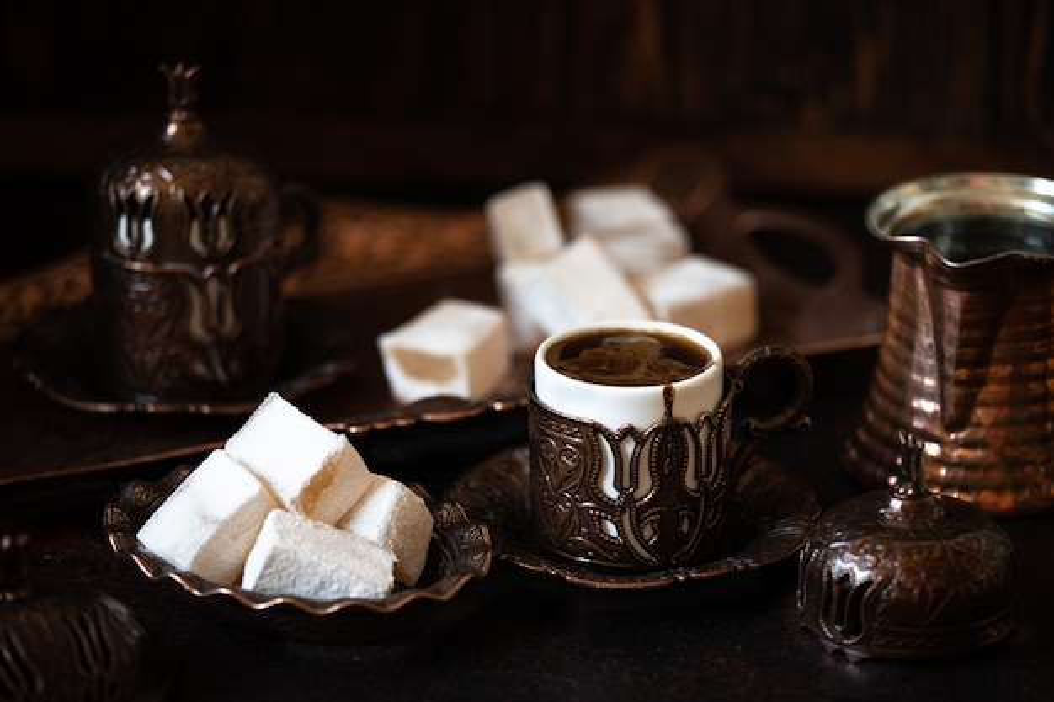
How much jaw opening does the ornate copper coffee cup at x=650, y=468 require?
Approximately 8.8 centimeters.
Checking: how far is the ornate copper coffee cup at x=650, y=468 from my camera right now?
Approximately 69.9 centimeters.
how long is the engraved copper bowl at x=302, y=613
Approximately 10.1 centimeters.
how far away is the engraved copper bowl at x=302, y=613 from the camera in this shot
Approximately 66.2 centimeters.
